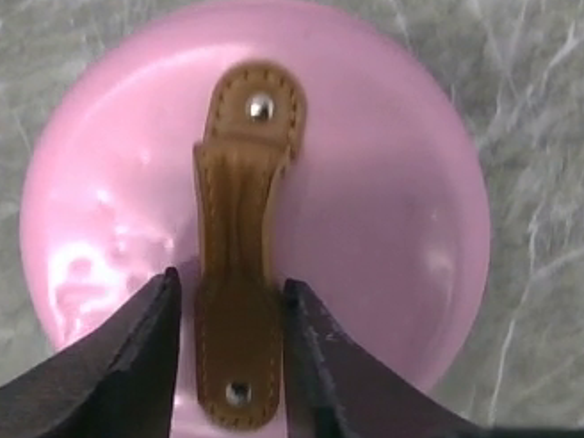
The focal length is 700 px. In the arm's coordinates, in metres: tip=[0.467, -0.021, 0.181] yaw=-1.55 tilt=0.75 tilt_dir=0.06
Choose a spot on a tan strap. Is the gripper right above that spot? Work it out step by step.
Tan strap: pixel (246, 187)
Where the gripper would land: (231, 292)
Gap right in the picture ≈ 0.003 m
Gap up in the picture ≈ 0.023 m
Picture right, in the arm's axes = (cos(yaw), sin(yaw)) = (cos(-1.55), sin(-1.55)) = (0.021, -1.000)
Picture up, in the arm's axes = (-sin(yaw), cos(yaw)) = (1.000, 0.021)
Move = gap right × picture right + gap up × picture up = 0.003 × (0.021, -1.000) + 0.023 × (1.000, 0.021) = (0.023, -0.003) m
Target = tip + move = (0.467, -0.021) + (0.023, -0.003) = (0.490, -0.024) m
Distance to move = √(0.023² + (-0.003)²) = 0.023 m
Lined up (within 0.02 m)? 0.023 ≥ 0.02, so no
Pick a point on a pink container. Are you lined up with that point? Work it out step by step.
Pink container: pixel (387, 223)
Where the gripper would land: (231, 292)
Gap right in the picture ≈ 0.032 m
Gap up in the picture ≈ 0.015 m
Picture right, in the arm's axes = (cos(yaw), sin(yaw)) = (cos(-1.55), sin(-1.55)) = (0.021, -1.000)
Picture up, in the arm's axes = (-sin(yaw), cos(yaw)) = (1.000, 0.021)
Move = gap right × picture right + gap up × picture up = 0.032 × (0.021, -1.000) + 0.015 × (1.000, 0.021) = (0.016, -0.032) m
Target = tip + move = (0.467, -0.021) + (0.016, -0.032) = (0.483, -0.053) m
Distance to move = √(0.016² + (-0.032)²) = 0.036 m
Lined up (within 0.02 m)? 0.036 ≥ 0.02, so no
